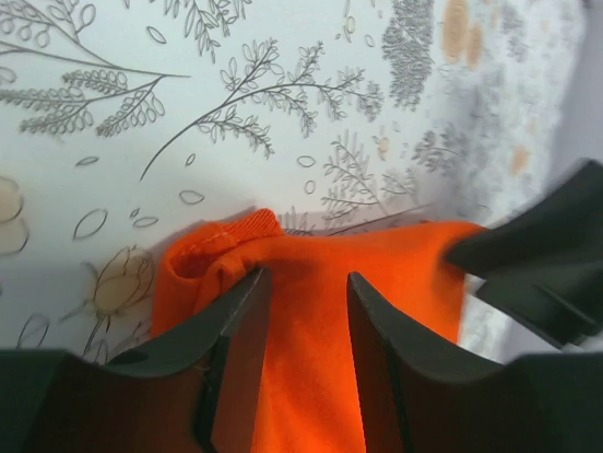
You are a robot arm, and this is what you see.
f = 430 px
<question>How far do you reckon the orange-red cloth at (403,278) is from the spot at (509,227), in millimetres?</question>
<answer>About 93 mm.</answer>
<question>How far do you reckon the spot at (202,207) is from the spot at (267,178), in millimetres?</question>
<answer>About 29 mm.</answer>
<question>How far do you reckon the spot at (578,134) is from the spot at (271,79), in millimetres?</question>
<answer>About 690 mm.</answer>
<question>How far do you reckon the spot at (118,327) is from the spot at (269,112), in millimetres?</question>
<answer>About 82 mm.</answer>
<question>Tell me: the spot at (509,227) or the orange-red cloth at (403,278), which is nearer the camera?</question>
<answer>That would be the orange-red cloth at (403,278).</answer>
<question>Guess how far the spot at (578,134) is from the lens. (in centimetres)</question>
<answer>Its depth is about 66.1 cm.</answer>
